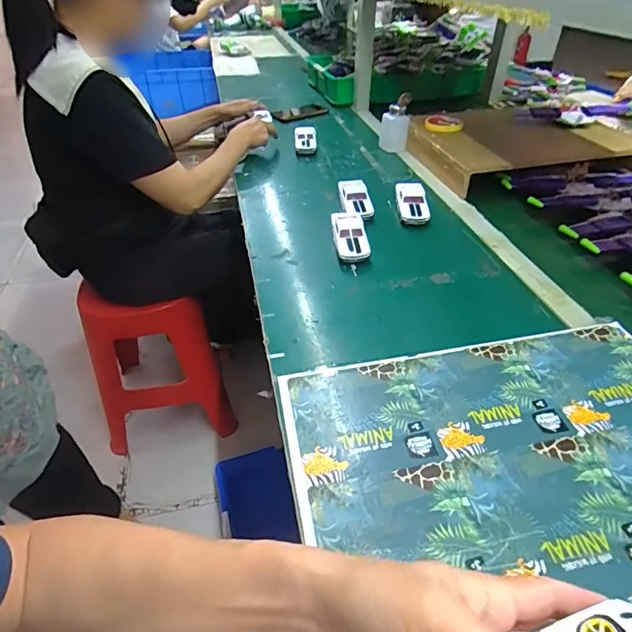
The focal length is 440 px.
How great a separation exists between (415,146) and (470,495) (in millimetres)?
820

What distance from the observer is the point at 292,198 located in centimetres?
92.0

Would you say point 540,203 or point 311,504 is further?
point 540,203

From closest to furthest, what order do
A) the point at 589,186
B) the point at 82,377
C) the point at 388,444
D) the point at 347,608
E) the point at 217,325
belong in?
the point at 347,608 → the point at 388,444 → the point at 589,186 → the point at 217,325 → the point at 82,377

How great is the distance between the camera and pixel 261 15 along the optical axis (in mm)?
2349

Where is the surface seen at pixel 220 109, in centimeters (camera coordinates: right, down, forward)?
(-26.2, -56.6, 120.7)

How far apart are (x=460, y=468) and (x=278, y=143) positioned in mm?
963

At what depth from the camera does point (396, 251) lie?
2.456ft

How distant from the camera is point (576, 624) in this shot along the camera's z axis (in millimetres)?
217

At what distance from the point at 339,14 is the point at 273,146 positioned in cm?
159.2

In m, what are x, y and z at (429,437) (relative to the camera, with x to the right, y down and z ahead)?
(0.119, 0.128, 0.463)

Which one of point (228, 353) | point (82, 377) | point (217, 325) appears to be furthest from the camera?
point (82, 377)

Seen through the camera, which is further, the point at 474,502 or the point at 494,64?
the point at 494,64

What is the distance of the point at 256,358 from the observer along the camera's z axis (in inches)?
57.44

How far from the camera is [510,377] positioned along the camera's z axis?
20.47 inches

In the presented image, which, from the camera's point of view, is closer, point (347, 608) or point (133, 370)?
point (347, 608)

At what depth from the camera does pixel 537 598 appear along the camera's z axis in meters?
0.236

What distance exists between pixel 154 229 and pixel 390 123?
1.988 ft

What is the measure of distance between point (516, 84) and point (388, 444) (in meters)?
1.296

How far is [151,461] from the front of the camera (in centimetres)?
137.5

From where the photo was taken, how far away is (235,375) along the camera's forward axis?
1457 mm

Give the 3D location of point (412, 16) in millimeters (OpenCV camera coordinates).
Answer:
(455, -1408, 2068)

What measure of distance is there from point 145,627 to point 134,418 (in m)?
1.157
